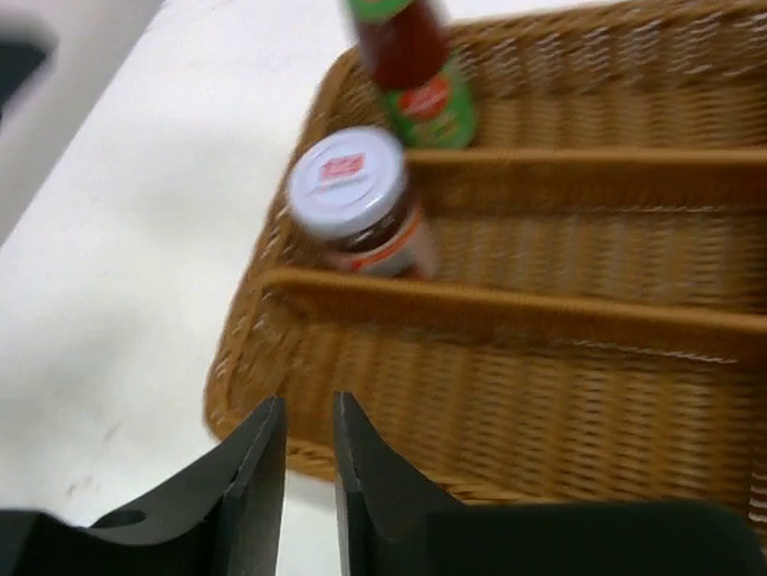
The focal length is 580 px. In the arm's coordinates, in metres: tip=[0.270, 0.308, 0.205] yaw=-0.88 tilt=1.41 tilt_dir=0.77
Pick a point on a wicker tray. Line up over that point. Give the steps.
Wicker tray: at (592, 350)
Going straight down, the gripper lands at: (467, 528)
Error right in the image ≈ 0.078 m
Error up in the image ≈ 0.082 m
Image right, in the arm's axes = (cos(yaw), sin(yaw)) = (cos(-0.88), sin(-0.88)) = (0.637, -0.771)
Image up, in the arm's axes = (-sin(yaw), cos(yaw)) = (0.771, 0.637)
Move = error right × image right + error up × image up = 0.078 × (0.637, -0.771) + 0.082 × (0.771, 0.637) = (0.113, -0.008) m
Target = tip + move = (0.270, 0.308) + (0.113, -0.008) = (0.383, 0.300) m
Length of the move = √(0.113² + (-0.008)²) = 0.113 m
Lined up before the move (within 0.02 m)? 0.113 ≥ 0.02, so no
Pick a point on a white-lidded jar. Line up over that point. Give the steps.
White-lidded jar: at (352, 200)
Going straight down, the gripper lands at: (467, 528)
Error right in the image ≈ -0.015 m
Error up in the image ≈ 0.141 m
Image right, in the arm's axes = (cos(yaw), sin(yaw)) = (cos(-0.88), sin(-0.88)) = (0.637, -0.771)
Image up, in the arm's axes = (-sin(yaw), cos(yaw)) = (0.771, 0.637)
Move = error right × image right + error up × image up = -0.015 × (0.637, -0.771) + 0.141 × (0.771, 0.637) = (0.099, 0.101) m
Target = tip + move = (0.270, 0.308) + (0.099, 0.101) = (0.369, 0.409) m
Length of the move = √(0.099² + 0.101²) = 0.141 m
Lined up before the move (within 0.02 m)? 0.141 ≥ 0.02, so no
